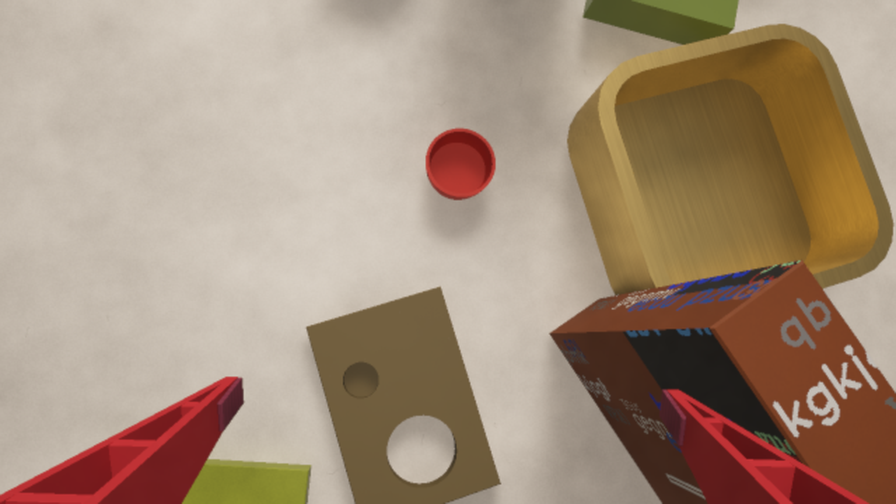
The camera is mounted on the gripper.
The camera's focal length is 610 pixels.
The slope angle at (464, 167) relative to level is 0 deg.
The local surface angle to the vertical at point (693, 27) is 0 deg.
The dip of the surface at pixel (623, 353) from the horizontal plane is 90 deg.
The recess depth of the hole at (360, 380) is 0.7cm.
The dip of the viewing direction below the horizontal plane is 80 deg.
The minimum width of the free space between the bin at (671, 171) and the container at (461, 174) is 4.6cm.
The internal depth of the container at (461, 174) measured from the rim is 1.4cm.
